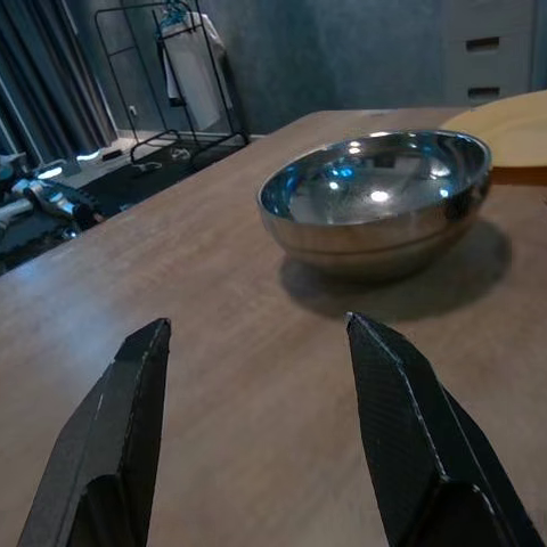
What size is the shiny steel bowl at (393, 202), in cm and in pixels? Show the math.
Actual size: about 14.3 cm
Opposite edges: (272, 235), (489, 177)
Size in the image = sqrt((489 - 272)^2 + (235 - 177)^2) = 225 px
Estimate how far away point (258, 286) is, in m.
0.382
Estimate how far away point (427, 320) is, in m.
0.293
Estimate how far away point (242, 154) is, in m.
0.714
